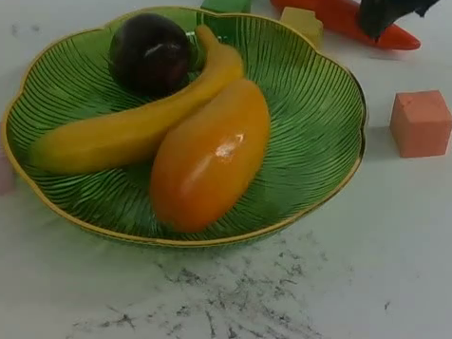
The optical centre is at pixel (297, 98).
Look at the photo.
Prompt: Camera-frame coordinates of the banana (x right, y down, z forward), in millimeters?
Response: (-133, 29, 562)

